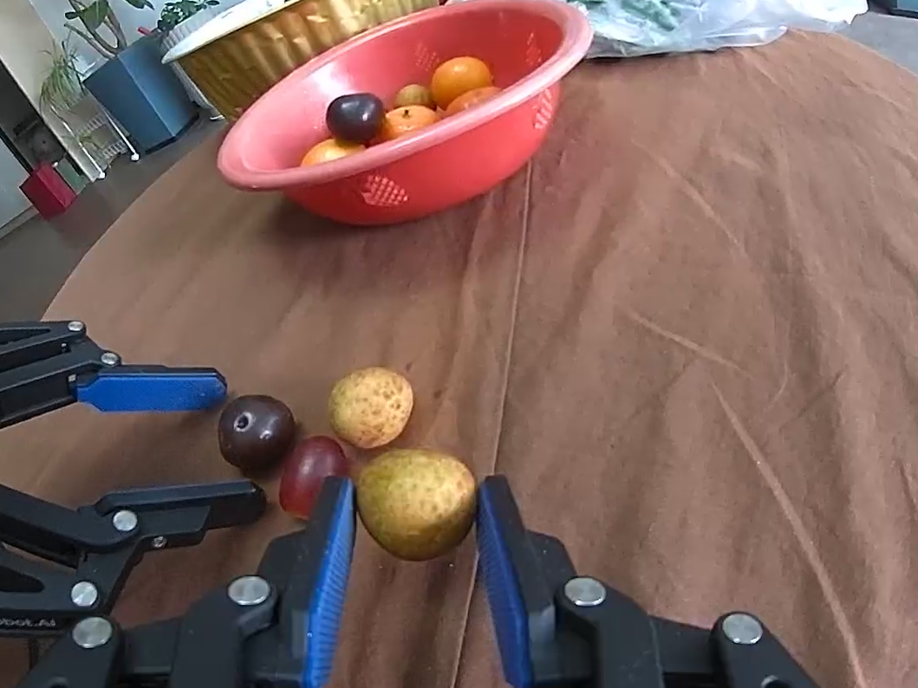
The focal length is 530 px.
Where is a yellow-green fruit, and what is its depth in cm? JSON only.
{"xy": [413, 493], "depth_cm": 11.2}
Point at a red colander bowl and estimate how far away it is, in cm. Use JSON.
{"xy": [530, 40], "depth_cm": 25.2}
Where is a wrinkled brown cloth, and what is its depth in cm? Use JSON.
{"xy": [770, 340], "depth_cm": 14.2}
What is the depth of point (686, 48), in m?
0.239
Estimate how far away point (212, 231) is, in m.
0.322
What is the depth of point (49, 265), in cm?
202.3
